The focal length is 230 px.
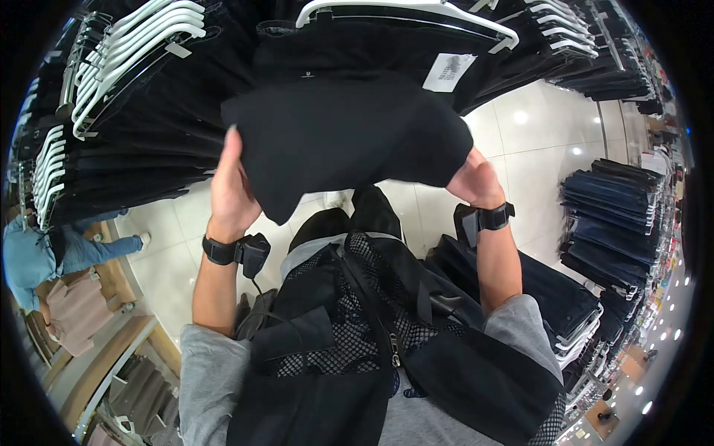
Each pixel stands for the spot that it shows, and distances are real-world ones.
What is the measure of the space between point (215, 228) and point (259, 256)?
2.76 inches

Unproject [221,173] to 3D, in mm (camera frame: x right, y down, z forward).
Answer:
(-134, -54, 204)

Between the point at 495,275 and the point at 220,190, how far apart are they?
412 mm

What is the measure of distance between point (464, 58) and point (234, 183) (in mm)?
433

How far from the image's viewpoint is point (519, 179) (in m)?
1.276

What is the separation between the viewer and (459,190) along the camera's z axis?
0.293 m

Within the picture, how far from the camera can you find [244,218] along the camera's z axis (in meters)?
0.273

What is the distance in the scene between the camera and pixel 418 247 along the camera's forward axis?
145.3cm

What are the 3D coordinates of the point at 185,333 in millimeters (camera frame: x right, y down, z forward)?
(-258, 167, 256)

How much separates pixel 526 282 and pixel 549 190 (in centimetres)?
118.5

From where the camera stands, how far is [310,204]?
1298 millimetres

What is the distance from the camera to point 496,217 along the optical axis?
0.283 meters

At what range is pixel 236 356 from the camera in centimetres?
25.7

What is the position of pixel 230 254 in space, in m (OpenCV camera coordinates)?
(-0.166, 0.039, 0.282)

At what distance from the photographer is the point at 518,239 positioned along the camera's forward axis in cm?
138.5

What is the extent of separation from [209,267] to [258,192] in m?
0.144

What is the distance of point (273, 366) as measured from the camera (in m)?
0.230

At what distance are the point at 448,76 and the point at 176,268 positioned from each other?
1841mm
